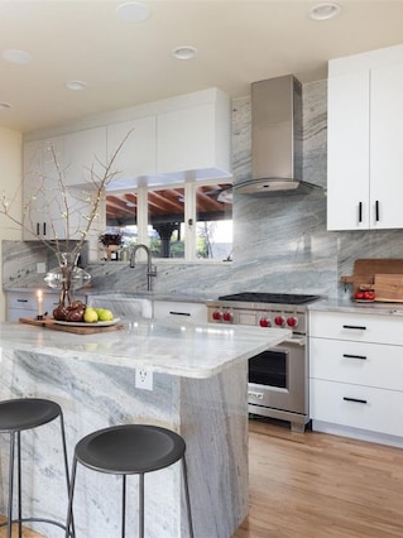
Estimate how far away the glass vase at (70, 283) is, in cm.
227.0
